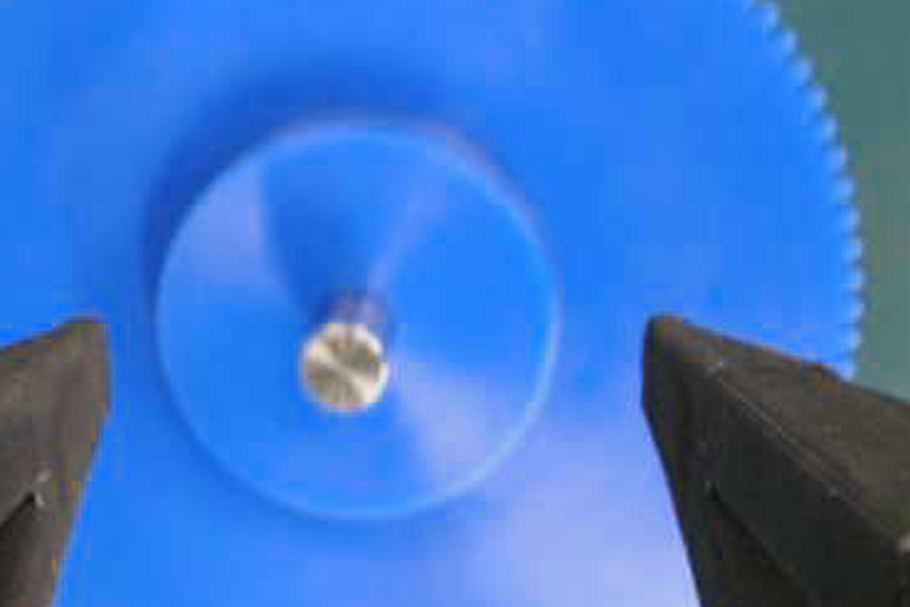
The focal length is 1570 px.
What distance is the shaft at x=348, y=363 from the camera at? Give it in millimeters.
216 mm
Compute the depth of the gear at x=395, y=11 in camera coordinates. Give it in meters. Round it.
0.23 m
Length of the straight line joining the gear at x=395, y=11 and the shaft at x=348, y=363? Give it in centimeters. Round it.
5 cm
